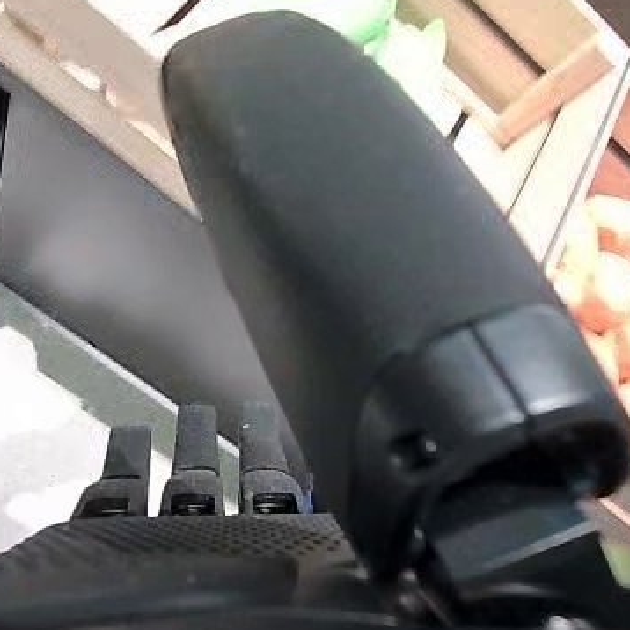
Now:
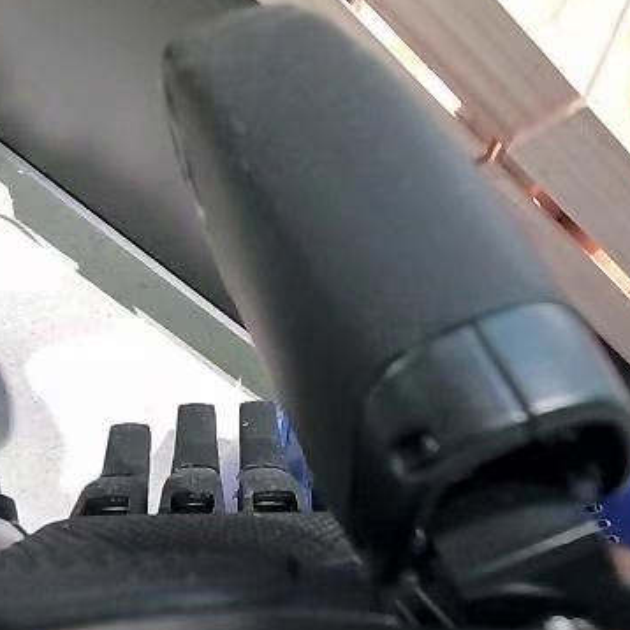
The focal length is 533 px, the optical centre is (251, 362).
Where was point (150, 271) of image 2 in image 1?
[157, 406]
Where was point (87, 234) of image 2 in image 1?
[101, 378]
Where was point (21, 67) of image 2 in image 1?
[45, 253]
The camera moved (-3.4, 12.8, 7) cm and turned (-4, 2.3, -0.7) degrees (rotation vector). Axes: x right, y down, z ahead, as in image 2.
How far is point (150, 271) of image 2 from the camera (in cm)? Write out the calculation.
In image 1: (157, 406)
Lens distortion: small
Without the rotation = (157, 406) rotated by (4, -2.3, 0.7) degrees = (135, 368)
Parallax in y = 368 - 271 = 97 px
Pixels from centre = 368 - 362 = 6 px
Depth = (focal length * move down - pixels from centre * move ahead) / parallax = (533 * 12.8 - 6 * 7) / 97 = (6822.4 - 42) / 97 = 6780.4 / 97 = 69.9 cm
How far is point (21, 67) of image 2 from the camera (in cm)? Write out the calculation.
In image 1: (45, 253)
Lens distortion: small
Without the rotation = (45, 253) rotated by (4, -2.3, 0.7) degrees = (18, 209)
Parallax in y = 209 - 67 = 142 px
Pixels from centre = 209 - 362 = -153 px
Depth = (focal length * move down - pixels from centre * move ahead) / parallax = (533 * 12.8 - (-153) * 7) / 142 = (6822.4 - (-1071)) / 142 = 7893.4 / 142 = 55.6 cm
